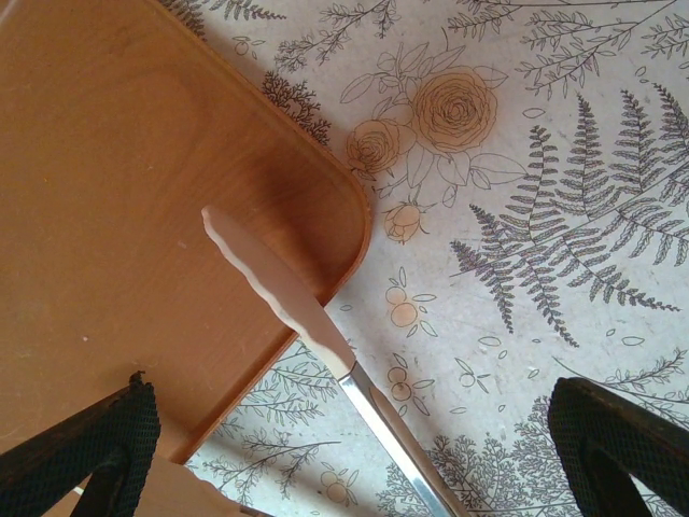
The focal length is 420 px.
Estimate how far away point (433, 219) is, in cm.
19.8
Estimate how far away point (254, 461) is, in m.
0.216
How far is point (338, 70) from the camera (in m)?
0.209
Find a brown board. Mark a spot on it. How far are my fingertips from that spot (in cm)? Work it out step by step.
Where the fingertips would meet: at (354, 402), depth ≈ 9.6 cm
Brown board: at (132, 129), depth ≈ 22.9 cm
Forward = object depth - fingertip depth = 22.9 - 9.6 = 13.3 cm
Right of the fingertips ≈ -11.9 cm
Down from the fingertips ≈ -10.5 cm
Distance = sqrt(forward^2 + right^2 + down^2) = sqrt(13.3^2 + (-11.9)^2 + (-10.5)^2) = 20.7 cm
